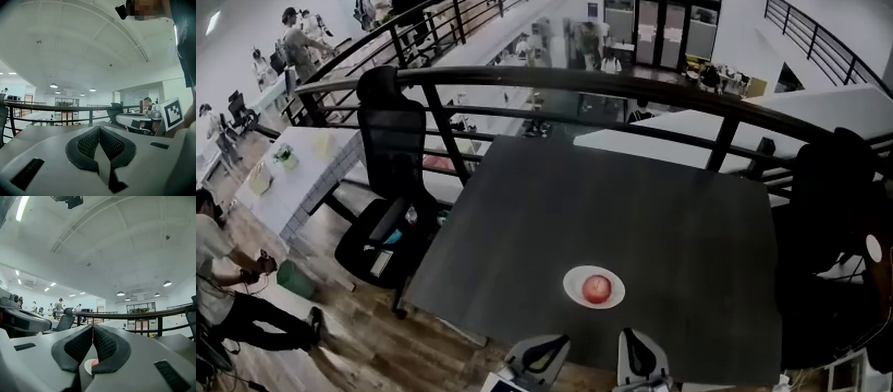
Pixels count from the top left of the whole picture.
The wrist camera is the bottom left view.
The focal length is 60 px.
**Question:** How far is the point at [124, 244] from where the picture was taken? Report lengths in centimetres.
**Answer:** Roughly 220.9 cm.

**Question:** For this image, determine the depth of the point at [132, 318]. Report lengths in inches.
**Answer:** Roughly 30.4 in.

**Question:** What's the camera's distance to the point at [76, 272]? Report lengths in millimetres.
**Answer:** Roughly 3196 mm.

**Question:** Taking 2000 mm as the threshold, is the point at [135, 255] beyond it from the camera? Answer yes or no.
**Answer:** Yes.

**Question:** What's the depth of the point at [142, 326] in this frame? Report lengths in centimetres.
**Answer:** Roughly 624.8 cm.

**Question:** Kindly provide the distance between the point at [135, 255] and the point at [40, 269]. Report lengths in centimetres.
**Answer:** Roughly 424.5 cm.

